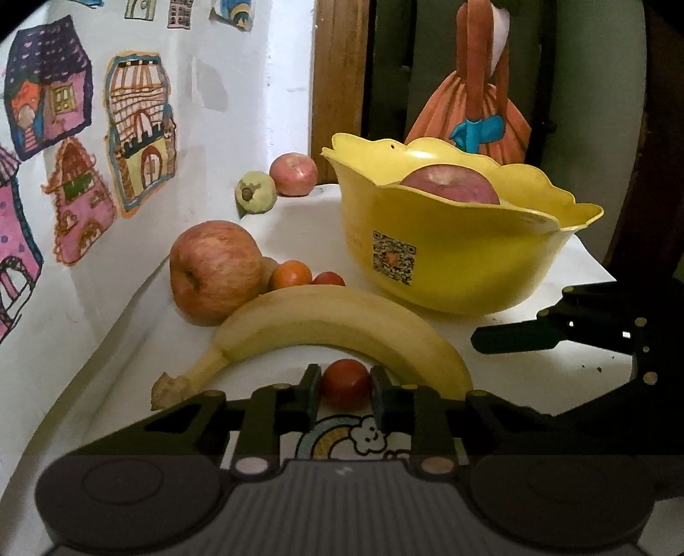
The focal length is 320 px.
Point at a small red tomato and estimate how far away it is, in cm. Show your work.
Position in the image: (346, 383)
Edge pixels: (342, 410), (350, 359)
Apparent size = sqrt((350 - 342)**2 + (410 - 359)**2) = 52 px
Actual size ~ 2.5 cm
Distance from the camera = focal length * actual size / apparent size = 320 * 2.5 / 52 = 15.4 cm
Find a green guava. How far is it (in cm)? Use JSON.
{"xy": [255, 191], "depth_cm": 34.2}
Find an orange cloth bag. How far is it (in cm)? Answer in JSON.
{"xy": [475, 111], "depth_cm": 72.6}
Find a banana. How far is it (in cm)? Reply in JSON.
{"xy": [342, 316], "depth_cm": 17.6}
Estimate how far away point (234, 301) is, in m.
0.181
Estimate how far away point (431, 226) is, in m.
0.158
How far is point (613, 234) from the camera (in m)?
0.785
